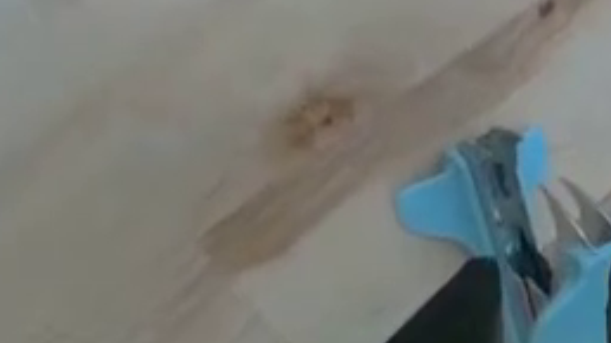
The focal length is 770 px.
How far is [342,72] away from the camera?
0.15 m

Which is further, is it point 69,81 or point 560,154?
point 560,154

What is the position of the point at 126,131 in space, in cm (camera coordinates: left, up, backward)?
(3.1, 0.7, -14.7)

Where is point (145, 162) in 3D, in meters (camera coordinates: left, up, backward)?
(0.028, 0.002, -0.148)

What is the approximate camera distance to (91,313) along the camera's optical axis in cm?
14.9

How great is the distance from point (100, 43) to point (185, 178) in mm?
28

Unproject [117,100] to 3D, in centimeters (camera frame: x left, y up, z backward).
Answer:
(3.2, 1.3, -14.6)

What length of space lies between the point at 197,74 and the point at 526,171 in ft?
0.22

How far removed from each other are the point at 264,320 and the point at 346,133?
4.0 centimetres

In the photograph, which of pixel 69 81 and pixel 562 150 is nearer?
pixel 69 81

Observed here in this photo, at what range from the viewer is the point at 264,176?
15.3cm

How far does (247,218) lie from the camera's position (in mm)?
153

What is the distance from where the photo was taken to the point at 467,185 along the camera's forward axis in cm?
15.6

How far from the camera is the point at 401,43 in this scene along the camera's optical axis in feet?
0.51

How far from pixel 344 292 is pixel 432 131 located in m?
0.04

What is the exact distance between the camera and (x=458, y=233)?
0.16 metres

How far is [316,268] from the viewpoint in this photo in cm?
15.7

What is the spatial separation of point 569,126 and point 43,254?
4.25 inches

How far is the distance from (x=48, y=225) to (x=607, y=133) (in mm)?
116

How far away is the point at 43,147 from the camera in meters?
0.14
